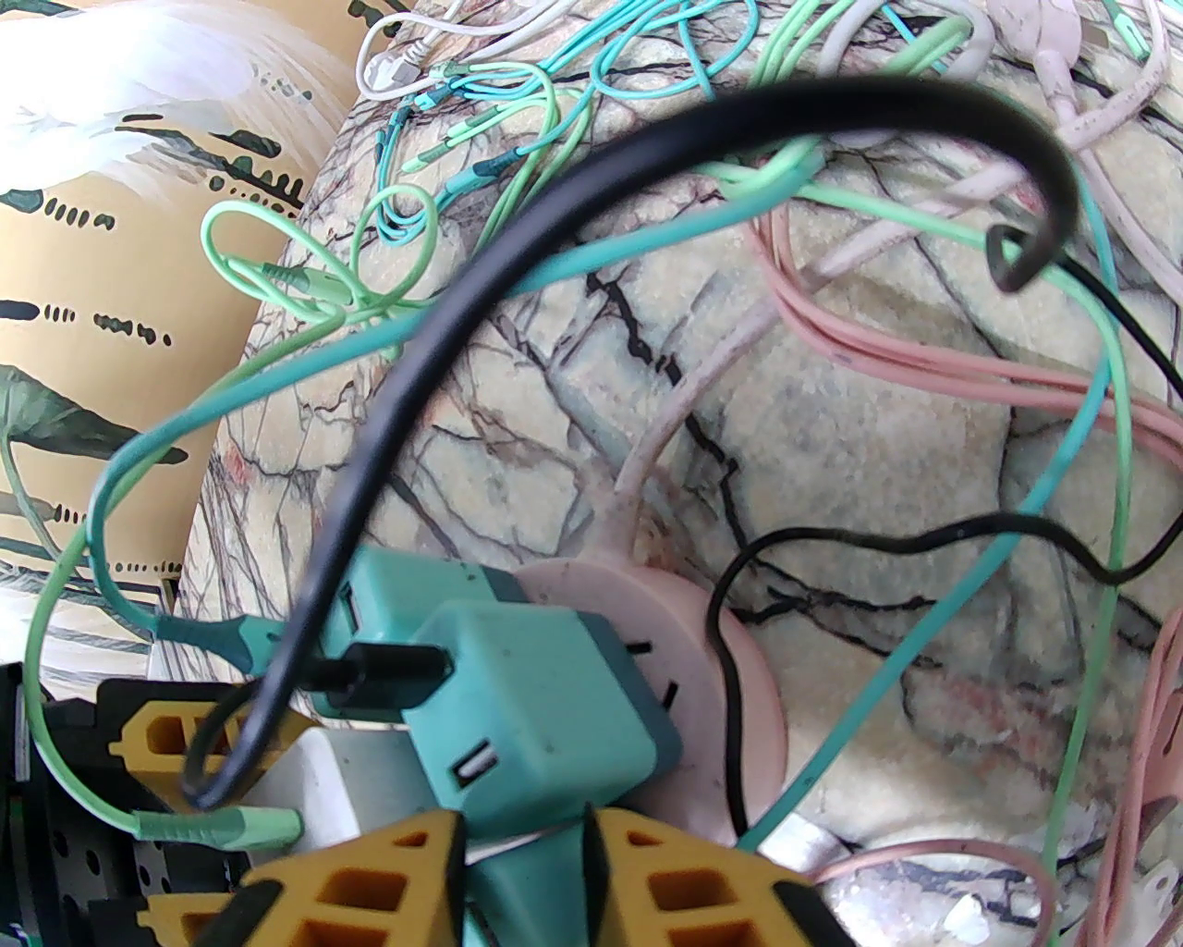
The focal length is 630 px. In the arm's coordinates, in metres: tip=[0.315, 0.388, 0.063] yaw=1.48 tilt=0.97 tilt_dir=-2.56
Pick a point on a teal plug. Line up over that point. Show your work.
Teal plug: at (545, 717)
Going straight down, the gripper lands at: (547, 788)
Error right in the picture ≈ -0.002 m
Error up in the picture ≈ 0.012 m
Picture right, in the arm's axes = (cos(yaw), sin(yaw)) = (cos(1.48), sin(1.48)) = (0.091, 0.996)
Picture up, in the arm's axes = (-sin(yaw), cos(yaw)) = (-0.996, 0.091)
Move = error right × picture right + error up × picture up = -0.002 × (0.091, 0.996) + 0.012 × (-0.996, 0.091) = (-0.012, -0.001) m
New position = tip + move = (0.315, 0.388) + (-0.012, -0.001) = (0.303, 0.387) m
Length of the move = √((-0.012)² + (-0.001)²) = 0.012 m
Lined up to begin with (within 0.02 m)? 0.012 < 0.02, so yes
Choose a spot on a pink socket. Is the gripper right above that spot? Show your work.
Pink socket: at (761, 697)
Going straight down, the gripper lands at: (547, 788)
Error right in the picture ≈ 0.013 m
Error up in the picture ≈ 0.008 m
Picture right, in the arm's axes = (cos(yaw), sin(yaw)) = (cos(1.48), sin(1.48)) = (0.091, 0.996)
Picture up, in the arm's axes = (-sin(yaw), cos(yaw)) = (-0.996, 0.091)
Move = error right × picture right + error up × picture up = 0.013 × (0.091, 0.996) + 0.008 × (-0.996, 0.091) = (-0.007, 0.014) m
New position = tip + move = (0.315, 0.388) + (-0.007, 0.014) = (0.308, 0.402) m
Length of the move = √((-0.007)² + 0.014²) = 0.016 m
Lined up (within 0.02 m)? 0.016 < 0.02, so yes
